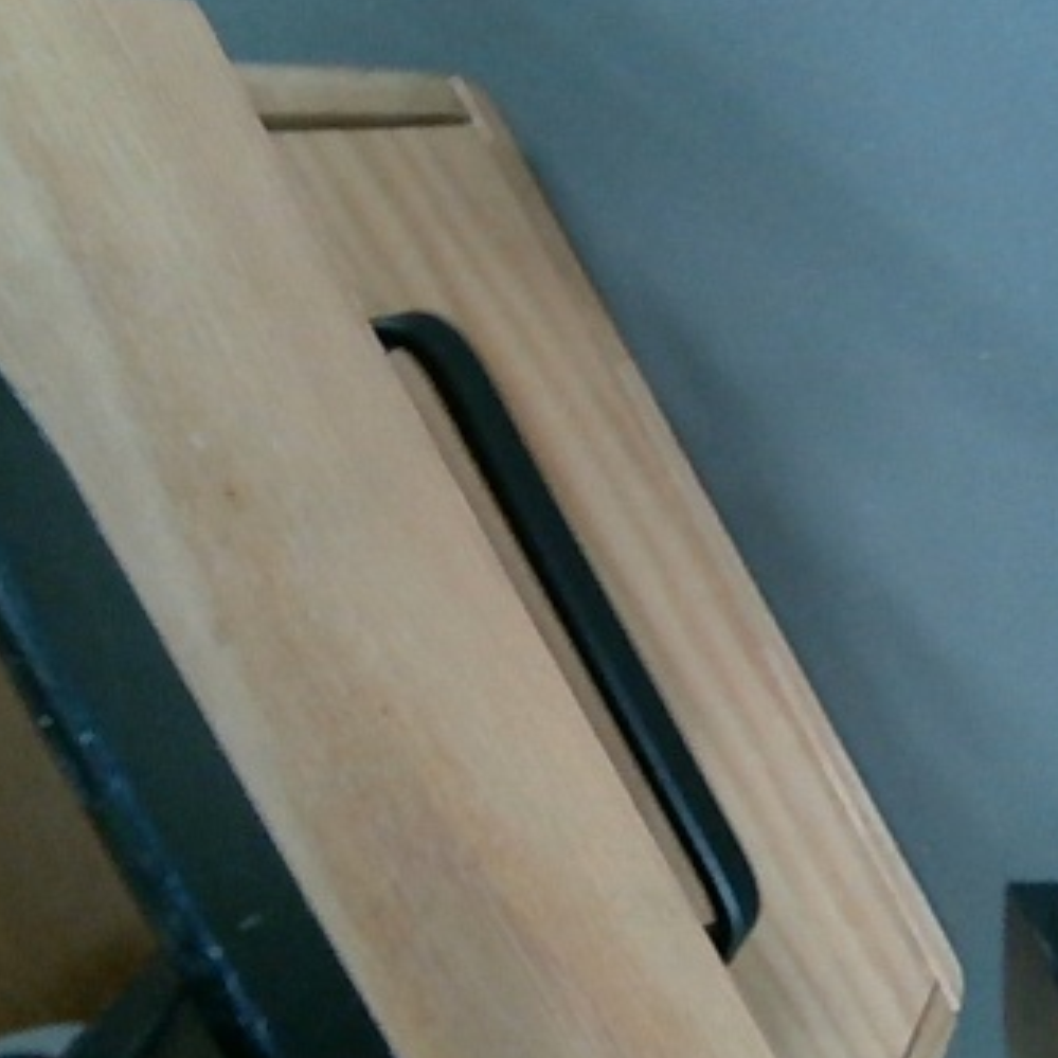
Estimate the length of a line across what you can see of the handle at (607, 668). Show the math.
True size: about 15.5 cm
Endpoints: (410, 313), (752, 930)
Size in the image = sqrt((752 - 410)^2 + (930 - 313)^2) = 705 px
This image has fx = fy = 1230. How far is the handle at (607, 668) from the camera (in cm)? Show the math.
Depth = focal length * true size / size in the image = 1230 * 15.5 / 705 = 27.0 cm
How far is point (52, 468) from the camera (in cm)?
11.6
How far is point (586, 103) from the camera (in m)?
0.372
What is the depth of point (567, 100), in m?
0.374
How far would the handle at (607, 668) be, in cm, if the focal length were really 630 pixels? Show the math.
Depth = focal length * true size / size in the image = 630 * 15.5 / 705 = 13.9 cm
